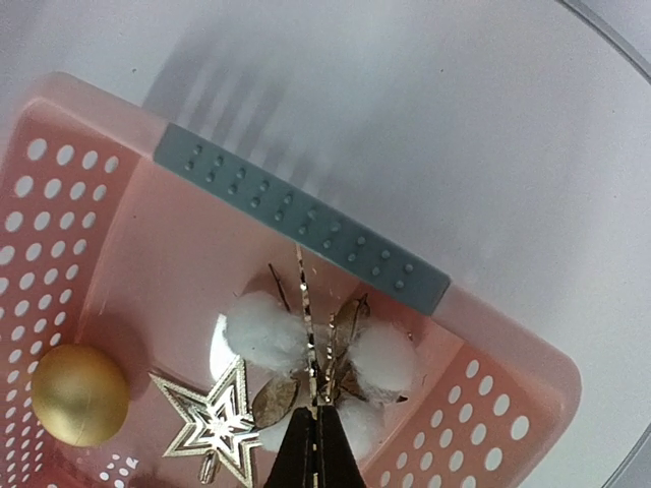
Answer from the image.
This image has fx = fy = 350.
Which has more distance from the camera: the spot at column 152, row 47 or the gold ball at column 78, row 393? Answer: The spot at column 152, row 47.
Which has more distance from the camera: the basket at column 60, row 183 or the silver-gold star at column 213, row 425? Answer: The silver-gold star.
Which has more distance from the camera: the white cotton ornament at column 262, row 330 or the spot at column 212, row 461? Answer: The spot at column 212, row 461.
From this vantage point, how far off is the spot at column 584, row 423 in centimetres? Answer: 16.7 centimeters.
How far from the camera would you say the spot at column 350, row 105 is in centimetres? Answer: 15.6 centimeters.
